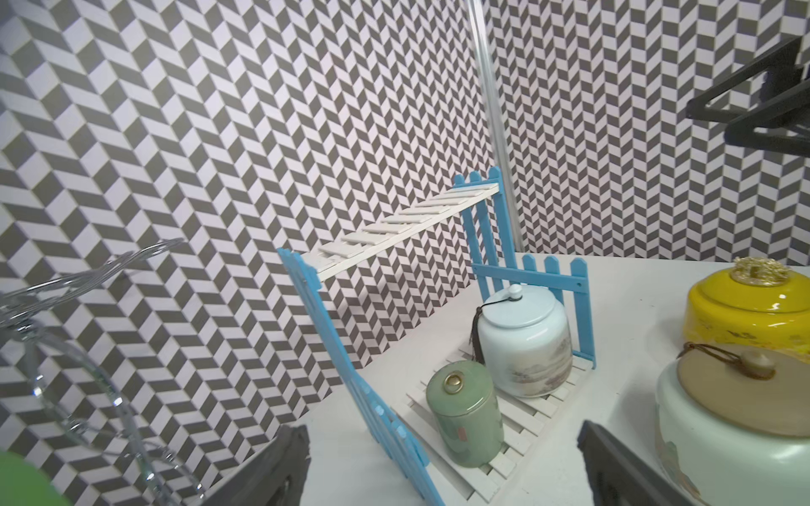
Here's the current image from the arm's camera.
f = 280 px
The lateral shift required before the jaws line up with the small sage green canister is 0.036 meters to the right.
To be level with the small sage green canister, the gripper must still advance 0.162 meters.
